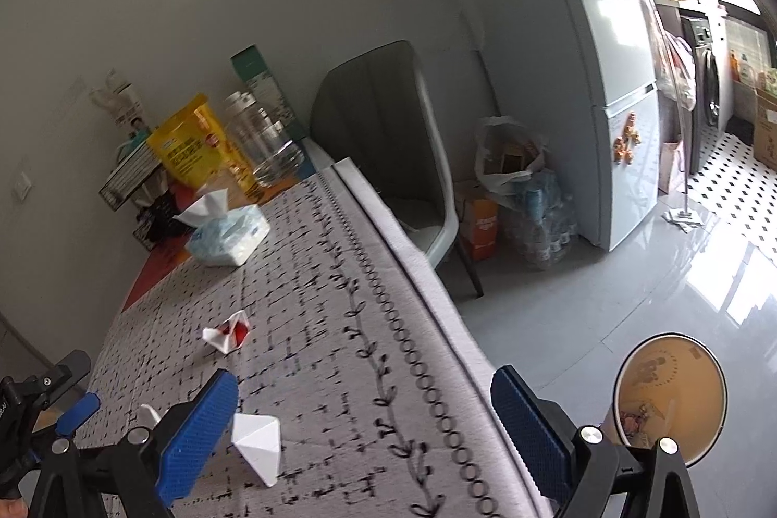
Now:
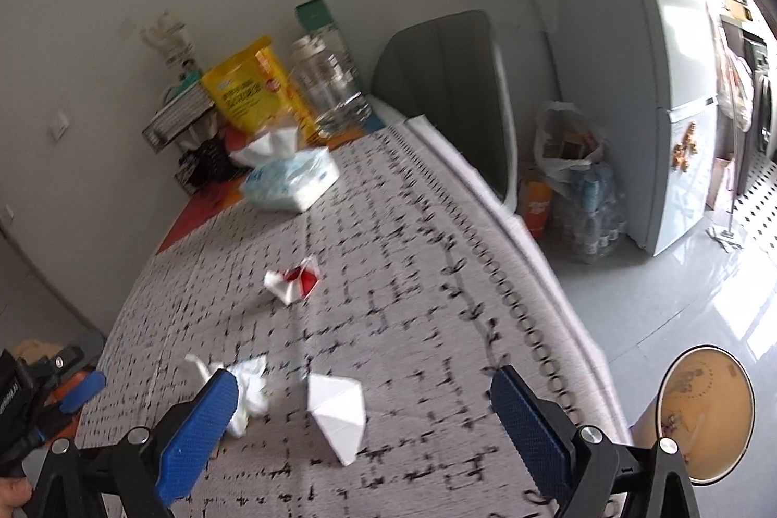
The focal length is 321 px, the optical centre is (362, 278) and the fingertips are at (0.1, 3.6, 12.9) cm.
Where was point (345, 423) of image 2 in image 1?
[265, 453]
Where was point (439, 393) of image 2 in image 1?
[338, 423]
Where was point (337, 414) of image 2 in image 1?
[258, 445]
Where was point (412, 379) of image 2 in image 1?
[317, 413]
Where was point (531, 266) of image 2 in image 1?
[425, 300]
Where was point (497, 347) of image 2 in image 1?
[386, 380]
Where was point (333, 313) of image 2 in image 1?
[259, 360]
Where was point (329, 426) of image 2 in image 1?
[251, 456]
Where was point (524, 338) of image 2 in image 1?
[410, 370]
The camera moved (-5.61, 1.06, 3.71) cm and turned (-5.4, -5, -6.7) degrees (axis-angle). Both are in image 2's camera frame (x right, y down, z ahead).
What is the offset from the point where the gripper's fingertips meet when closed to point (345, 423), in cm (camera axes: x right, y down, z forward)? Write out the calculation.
Match in image 1: (265, 453)
Lens distortion: too large to triangulate
Depth ≈ 17.6 cm
Right of the camera ≈ -1.0 cm
Down from the camera ≈ 8.6 cm
From the fingertips = (right, down, depth) - fingertips = (-1.0, 8.6, 17.6) - (0.1, 3.6, 12.9) = (-1.1, 5.0, 4.7) cm
Would closing now pinch that exact spot? no
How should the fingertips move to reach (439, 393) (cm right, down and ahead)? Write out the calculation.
Match in image 1: (338, 423)
Lens distortion: too large to triangulate
Depth ≈ 18.3 cm
Right of the camera ≈ 4.7 cm
Down from the camera ≈ 7.0 cm
From the fingertips = (right, down, depth) - fingertips = (4.7, 7.0, 18.3) - (0.1, 3.6, 12.9) = (4.6, 3.4, 5.4) cm
Would closing now pinch that exact spot? no
